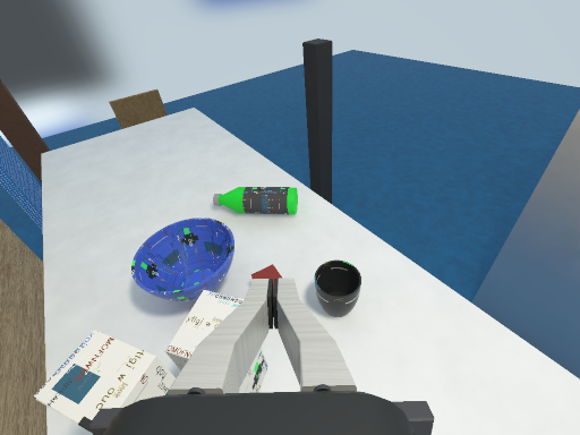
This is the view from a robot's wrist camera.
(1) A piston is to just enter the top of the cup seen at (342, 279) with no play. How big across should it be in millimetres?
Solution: about 68 millimeters
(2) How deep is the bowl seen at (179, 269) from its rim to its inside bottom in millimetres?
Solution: about 93 millimeters
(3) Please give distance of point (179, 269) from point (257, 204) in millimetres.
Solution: about 217 millimeters
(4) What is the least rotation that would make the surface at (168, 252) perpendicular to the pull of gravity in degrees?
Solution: about 63°
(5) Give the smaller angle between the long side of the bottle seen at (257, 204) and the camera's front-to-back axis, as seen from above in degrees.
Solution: about 77°
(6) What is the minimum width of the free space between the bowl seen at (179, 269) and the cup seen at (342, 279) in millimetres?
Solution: about 142 millimeters
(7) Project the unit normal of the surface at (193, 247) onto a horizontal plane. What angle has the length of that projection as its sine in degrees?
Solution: about 59°
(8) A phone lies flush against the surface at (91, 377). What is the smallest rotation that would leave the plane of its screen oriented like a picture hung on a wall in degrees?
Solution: about 90°
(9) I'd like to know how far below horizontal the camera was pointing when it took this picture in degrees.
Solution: about 41°
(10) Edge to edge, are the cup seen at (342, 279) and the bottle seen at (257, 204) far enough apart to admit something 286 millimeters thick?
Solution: nope
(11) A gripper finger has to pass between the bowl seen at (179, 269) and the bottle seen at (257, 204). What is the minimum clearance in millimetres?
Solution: about 118 millimeters
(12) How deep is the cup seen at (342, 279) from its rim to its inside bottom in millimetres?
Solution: about 71 millimeters
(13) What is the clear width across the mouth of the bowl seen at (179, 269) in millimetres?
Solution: about 165 millimeters
